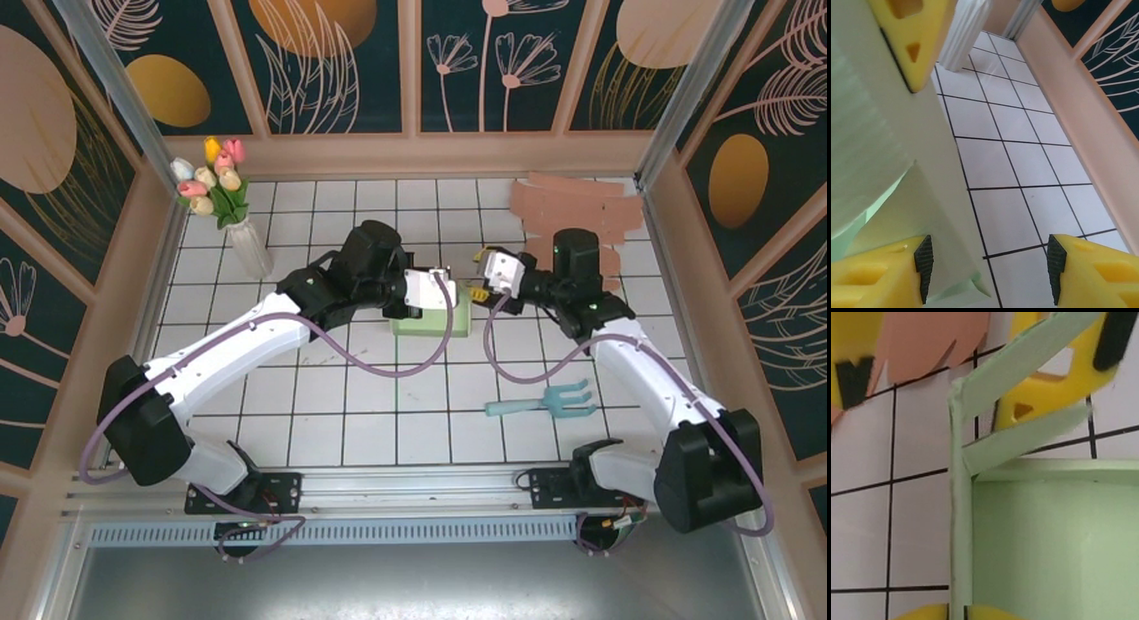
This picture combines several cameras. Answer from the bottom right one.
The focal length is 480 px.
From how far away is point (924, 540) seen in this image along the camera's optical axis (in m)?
0.41

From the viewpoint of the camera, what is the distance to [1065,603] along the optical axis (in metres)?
0.22

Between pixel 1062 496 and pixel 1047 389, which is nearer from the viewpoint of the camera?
pixel 1047 389

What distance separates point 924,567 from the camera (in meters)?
0.41

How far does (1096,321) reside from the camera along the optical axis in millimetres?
104

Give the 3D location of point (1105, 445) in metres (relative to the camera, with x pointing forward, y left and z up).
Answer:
(0.342, -0.084, 0.014)

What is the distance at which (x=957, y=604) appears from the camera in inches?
2.88

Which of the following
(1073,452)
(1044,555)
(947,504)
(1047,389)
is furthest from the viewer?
(947,504)

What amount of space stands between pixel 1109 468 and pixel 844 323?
123mm

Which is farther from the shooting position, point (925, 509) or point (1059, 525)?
point (925, 509)

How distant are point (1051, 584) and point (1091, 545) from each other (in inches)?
1.02

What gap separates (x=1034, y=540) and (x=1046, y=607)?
3.0 centimetres

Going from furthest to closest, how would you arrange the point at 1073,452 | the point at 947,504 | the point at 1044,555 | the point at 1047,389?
the point at 947,504 > the point at 1073,452 > the point at 1044,555 > the point at 1047,389

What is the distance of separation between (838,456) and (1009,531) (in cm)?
33.8

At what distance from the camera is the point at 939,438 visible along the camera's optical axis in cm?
43.3

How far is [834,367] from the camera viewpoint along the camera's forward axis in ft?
0.41

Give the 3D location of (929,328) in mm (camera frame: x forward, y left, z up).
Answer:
(467, 55, 136)

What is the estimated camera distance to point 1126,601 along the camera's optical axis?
0.735ft

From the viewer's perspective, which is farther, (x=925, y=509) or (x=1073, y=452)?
(x=925, y=509)

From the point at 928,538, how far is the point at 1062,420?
0.30 meters

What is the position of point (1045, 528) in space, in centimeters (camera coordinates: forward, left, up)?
(22.2, -2.7, -2.9)

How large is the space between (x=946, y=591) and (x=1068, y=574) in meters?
0.19

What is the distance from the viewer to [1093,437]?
1.141 feet
